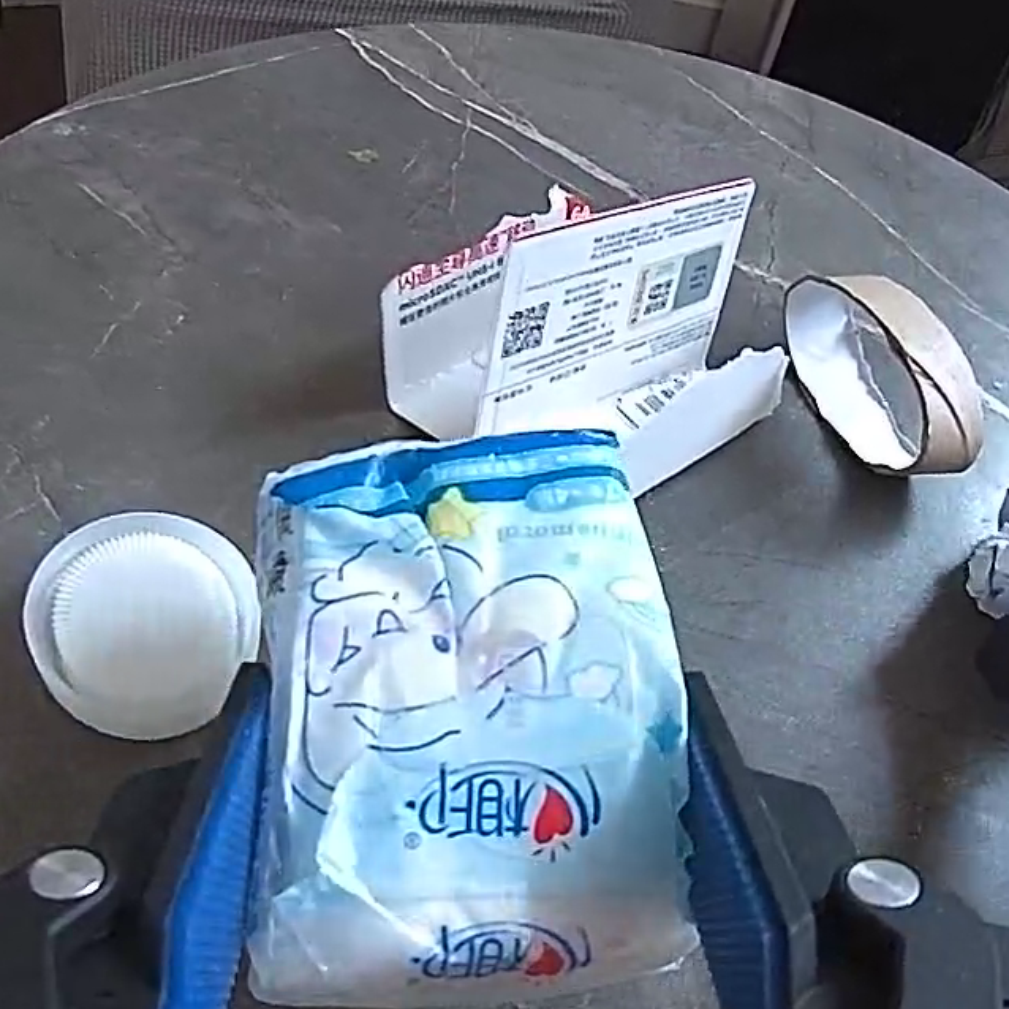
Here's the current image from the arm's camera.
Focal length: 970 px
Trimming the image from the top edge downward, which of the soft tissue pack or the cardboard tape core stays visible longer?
the soft tissue pack

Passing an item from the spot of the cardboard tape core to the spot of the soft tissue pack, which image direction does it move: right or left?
left

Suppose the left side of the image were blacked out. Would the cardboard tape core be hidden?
no

